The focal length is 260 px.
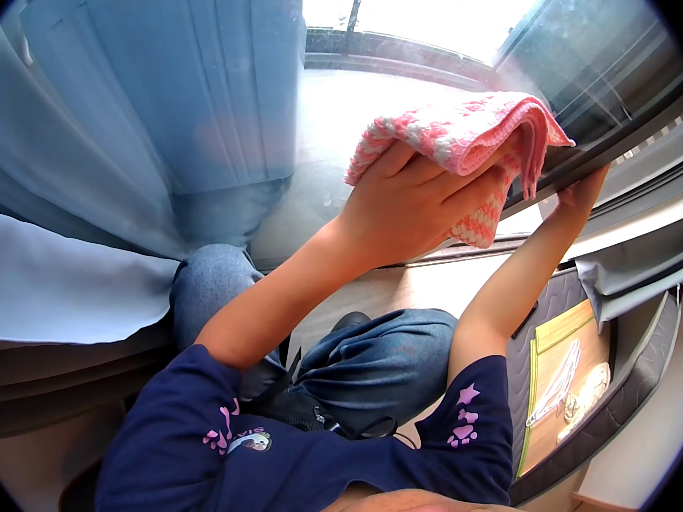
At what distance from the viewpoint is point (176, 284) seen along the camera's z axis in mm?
285

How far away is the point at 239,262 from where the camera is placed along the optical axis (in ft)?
0.979

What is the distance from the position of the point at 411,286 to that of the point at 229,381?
0.650 metres

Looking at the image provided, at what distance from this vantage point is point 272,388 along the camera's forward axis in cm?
40.1

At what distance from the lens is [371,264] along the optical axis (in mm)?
203

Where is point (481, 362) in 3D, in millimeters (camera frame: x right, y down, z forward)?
(160, 121, 249)

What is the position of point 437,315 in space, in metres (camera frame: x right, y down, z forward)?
(0.139, 0.087, 0.356)

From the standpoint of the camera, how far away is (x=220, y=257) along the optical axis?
0.289 m

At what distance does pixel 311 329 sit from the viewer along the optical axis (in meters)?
0.703

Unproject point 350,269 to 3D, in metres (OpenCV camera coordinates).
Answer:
(0.007, 0.011, 0.203)

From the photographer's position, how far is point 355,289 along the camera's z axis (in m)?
0.741

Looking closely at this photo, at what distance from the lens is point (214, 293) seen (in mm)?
269

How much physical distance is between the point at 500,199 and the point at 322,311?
0.608 m

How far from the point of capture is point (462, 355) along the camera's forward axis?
0.895 ft
